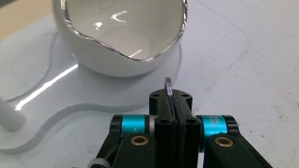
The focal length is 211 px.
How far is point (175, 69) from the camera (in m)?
0.264
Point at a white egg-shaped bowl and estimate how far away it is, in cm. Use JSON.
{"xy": [119, 25], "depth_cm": 27.0}
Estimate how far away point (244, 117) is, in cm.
25.6
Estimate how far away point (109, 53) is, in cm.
18.1
